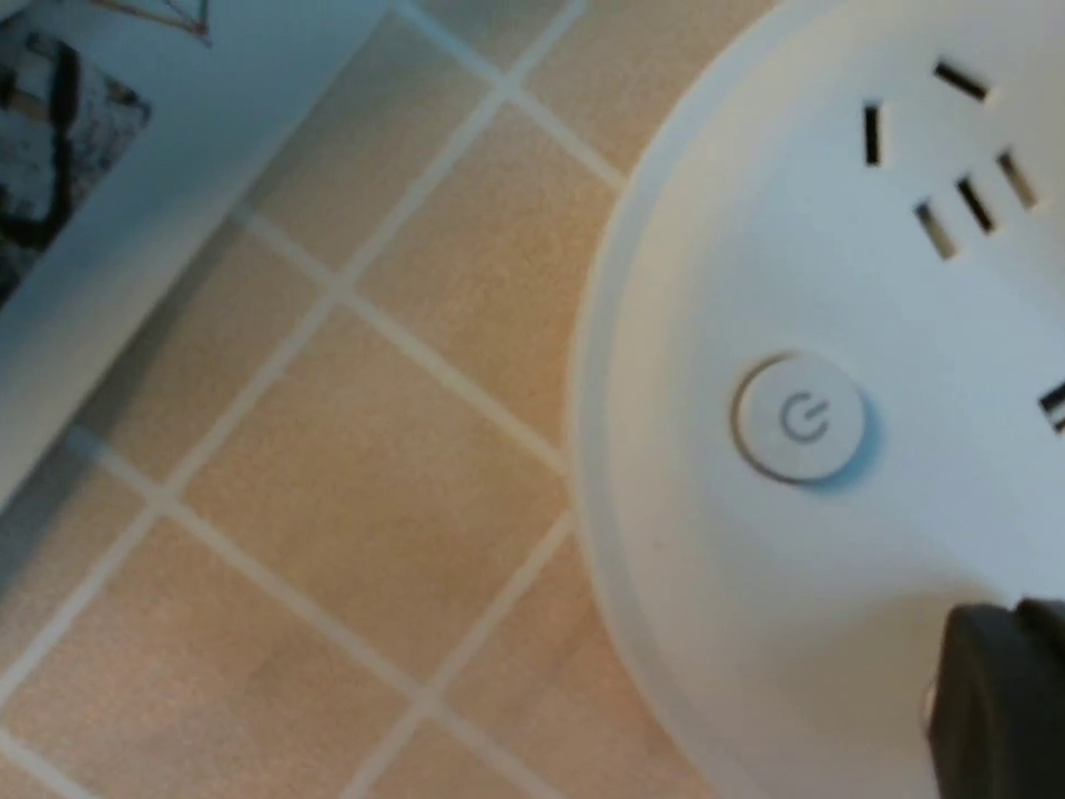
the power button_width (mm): 15
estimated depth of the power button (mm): 113
